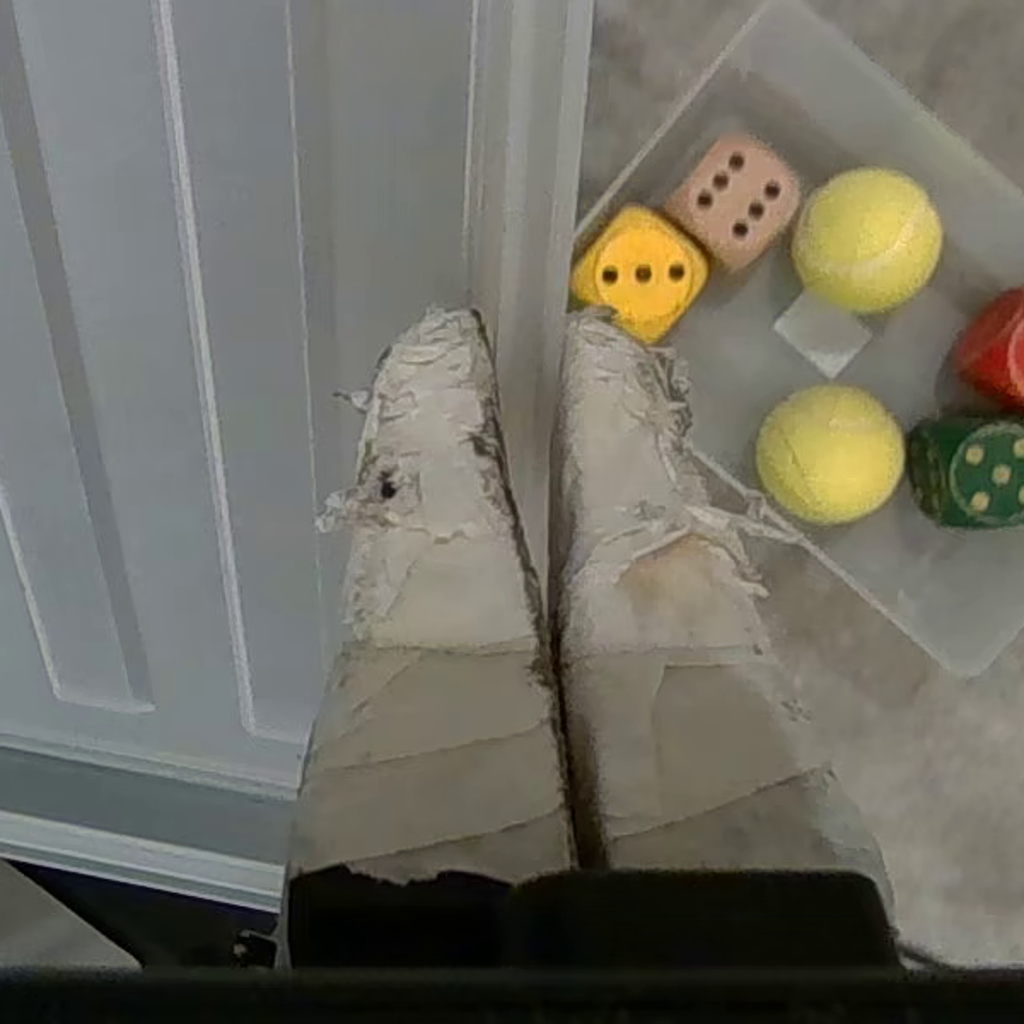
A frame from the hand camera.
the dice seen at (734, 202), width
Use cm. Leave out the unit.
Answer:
4.9
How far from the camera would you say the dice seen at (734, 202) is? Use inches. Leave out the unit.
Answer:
19.0
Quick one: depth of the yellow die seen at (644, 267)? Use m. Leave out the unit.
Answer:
0.489
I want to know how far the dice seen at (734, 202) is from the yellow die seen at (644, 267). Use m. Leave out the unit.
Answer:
0.048
